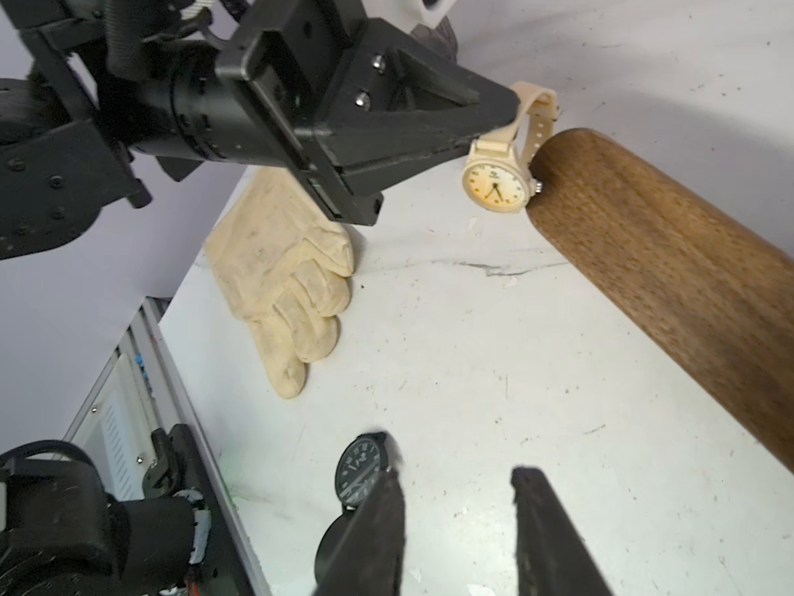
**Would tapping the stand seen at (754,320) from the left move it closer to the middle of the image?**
no

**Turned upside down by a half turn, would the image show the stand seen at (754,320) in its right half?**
no

